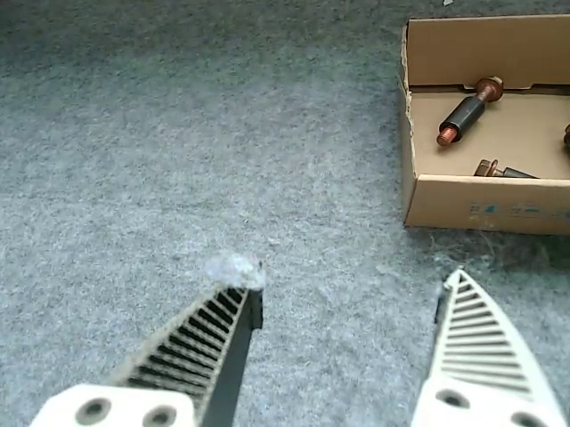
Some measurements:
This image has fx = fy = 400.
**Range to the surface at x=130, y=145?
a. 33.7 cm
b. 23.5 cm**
a

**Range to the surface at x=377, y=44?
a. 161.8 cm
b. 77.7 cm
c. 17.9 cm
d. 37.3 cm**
d

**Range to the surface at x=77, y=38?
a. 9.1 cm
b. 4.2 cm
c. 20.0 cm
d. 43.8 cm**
d

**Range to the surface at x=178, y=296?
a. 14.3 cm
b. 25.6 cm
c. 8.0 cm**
b

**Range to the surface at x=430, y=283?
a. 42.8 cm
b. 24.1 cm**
b

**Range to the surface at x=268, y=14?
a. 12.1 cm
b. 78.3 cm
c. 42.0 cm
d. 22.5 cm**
c

